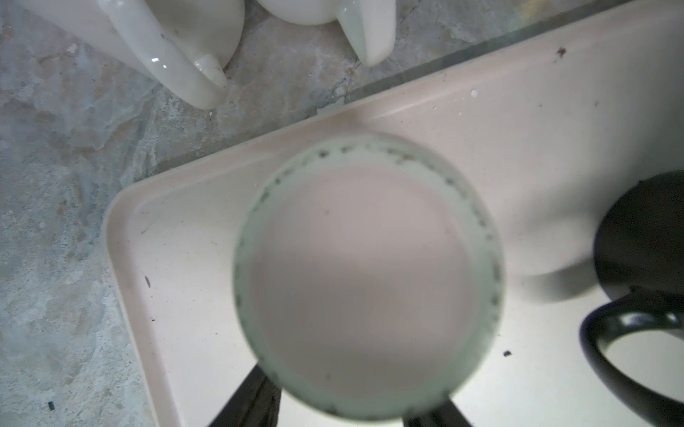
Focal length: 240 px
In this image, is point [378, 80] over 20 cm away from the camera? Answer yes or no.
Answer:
no
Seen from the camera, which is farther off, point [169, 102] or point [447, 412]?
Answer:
point [169, 102]
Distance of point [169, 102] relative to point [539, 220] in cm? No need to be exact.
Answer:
24
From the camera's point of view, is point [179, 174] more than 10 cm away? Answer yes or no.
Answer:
yes
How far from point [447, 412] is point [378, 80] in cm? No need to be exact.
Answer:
15
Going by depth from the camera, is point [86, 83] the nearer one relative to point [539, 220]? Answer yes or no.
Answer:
no
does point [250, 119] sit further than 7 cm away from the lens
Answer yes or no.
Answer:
yes
